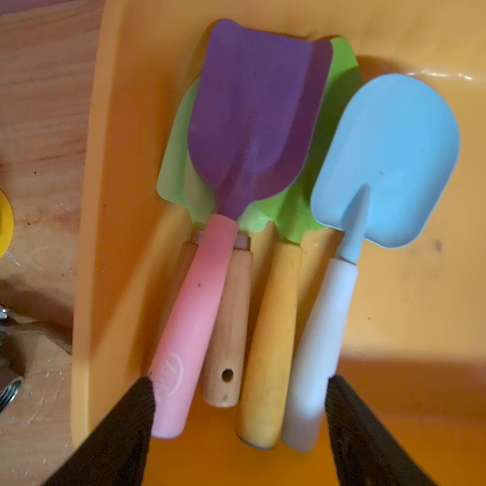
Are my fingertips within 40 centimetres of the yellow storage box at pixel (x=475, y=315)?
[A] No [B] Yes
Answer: B
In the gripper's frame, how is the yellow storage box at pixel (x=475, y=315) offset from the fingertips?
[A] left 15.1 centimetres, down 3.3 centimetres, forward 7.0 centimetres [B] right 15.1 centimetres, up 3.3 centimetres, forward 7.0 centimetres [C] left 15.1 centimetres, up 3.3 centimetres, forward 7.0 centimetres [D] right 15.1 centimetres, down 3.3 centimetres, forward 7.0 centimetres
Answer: D
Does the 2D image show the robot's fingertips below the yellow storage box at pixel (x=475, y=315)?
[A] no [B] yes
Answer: B
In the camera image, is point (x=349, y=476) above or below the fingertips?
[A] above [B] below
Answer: B
